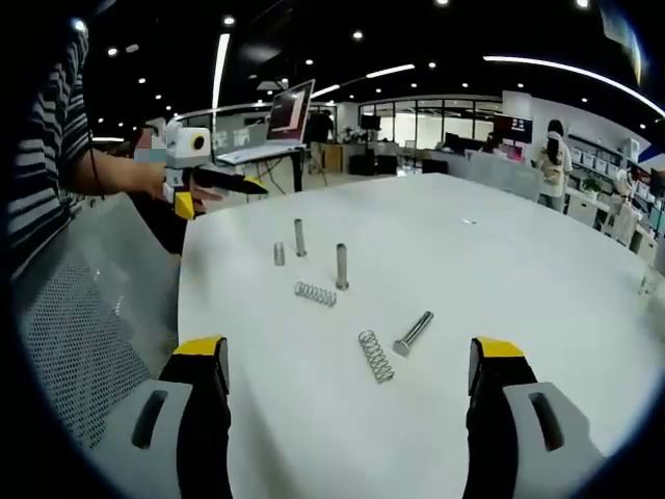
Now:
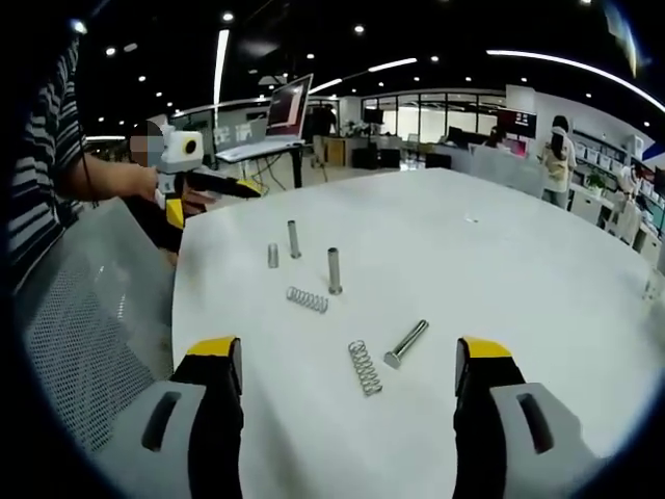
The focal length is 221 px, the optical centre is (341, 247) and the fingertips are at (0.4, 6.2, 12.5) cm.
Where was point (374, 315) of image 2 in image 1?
[381, 308]
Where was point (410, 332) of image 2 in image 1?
[417, 322]
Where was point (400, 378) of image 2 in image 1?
[409, 366]
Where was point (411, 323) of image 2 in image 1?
[418, 315]
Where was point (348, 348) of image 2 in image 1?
[358, 338]
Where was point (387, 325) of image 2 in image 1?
[393, 317]
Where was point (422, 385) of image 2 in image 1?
[429, 372]
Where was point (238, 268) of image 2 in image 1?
[244, 267]
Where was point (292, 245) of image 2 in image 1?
[298, 244]
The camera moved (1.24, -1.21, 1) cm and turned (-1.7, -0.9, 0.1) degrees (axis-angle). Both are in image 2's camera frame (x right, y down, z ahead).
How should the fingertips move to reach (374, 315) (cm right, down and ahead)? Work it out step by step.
In image 1: (381, 308)
Lens distortion: small
With the camera's turn undone = (381, 308) rotated by (1.7, 0.9, -0.1) degrees = (384, 301)
Disparity in y = 301 - 315 = -14 px
Pixels from centre = 301 - 247 = 54 px
Depth = (focal length * move down - pixels from centre * move ahead) / disparity = (221 * (-1.21) - 54 * 1) / (-14) = (-267.41 - 54) / (-14) = -321.41 / (-14) = 23.0 cm
Right of the camera ~ 3.6 cm
Down from the camera ~ 7.4 cm
Offset = (right, down, depth) - fingertips = (3.6, 7.4, 23.0) - (0.4, 6.2, 12.5) = (3.2, 1.2, 10.5) cm
If I closed now, would that point be between the fingertips? no
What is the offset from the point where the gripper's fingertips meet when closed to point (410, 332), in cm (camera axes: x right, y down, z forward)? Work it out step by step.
In image 1: (417, 322)
Lens distortion: small
With the camera's turn undone = (417, 322) rotated by (1.7, 0.9, -0.1) degrees = (420, 315)
Disparity in y = 315 - 332 = -17 px
Pixels from centre = 315 - 247 = 68 px
Depth = (focal length * move down - pixels from centre * move ahead) / disparity = (221 * (-1.21) - 68 * 1) / (-17) = (-267.41 - 68) / (-17) = -335.41 / (-17) = 19.7 cm
Right of the camera ~ 6.7 cm
Down from the camera ~ 8.3 cm
Offset = (right, down, depth) - fingertips = (6.7, 8.3, 19.7) - (0.4, 6.2, 12.5) = (6.3, 2.1, 7.2) cm
If I closed now, would that point be between the fingertips? no
